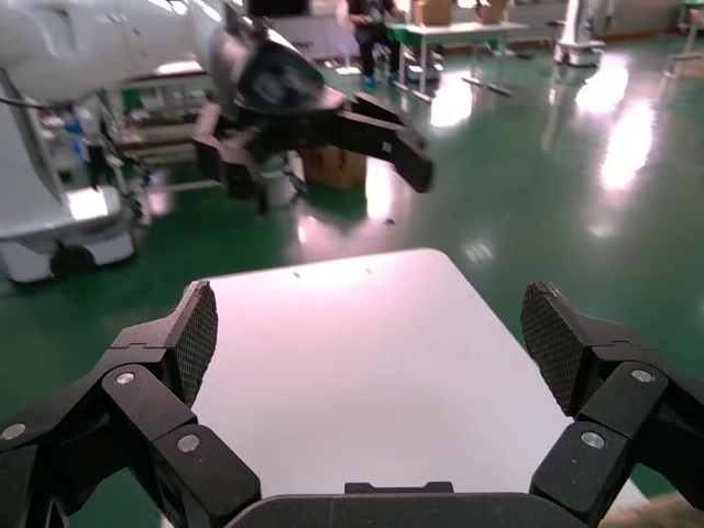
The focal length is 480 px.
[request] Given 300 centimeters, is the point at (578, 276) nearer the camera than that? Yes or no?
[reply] Yes
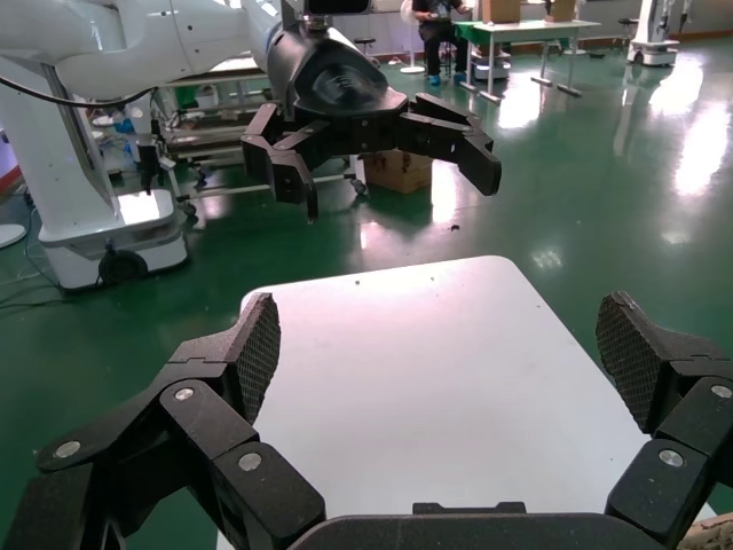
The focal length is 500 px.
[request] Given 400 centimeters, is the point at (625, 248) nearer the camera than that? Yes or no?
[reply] Yes
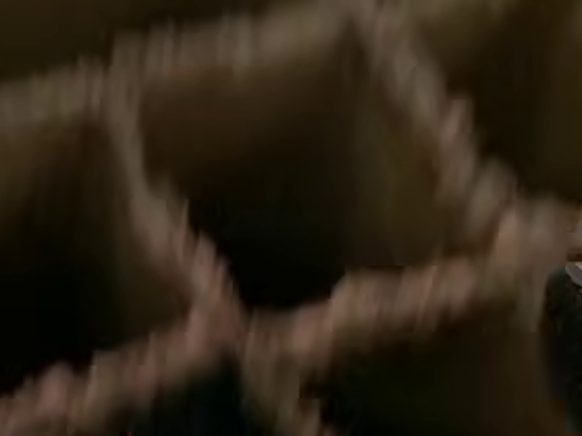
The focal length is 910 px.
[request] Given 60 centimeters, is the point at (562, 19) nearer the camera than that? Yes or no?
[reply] Yes
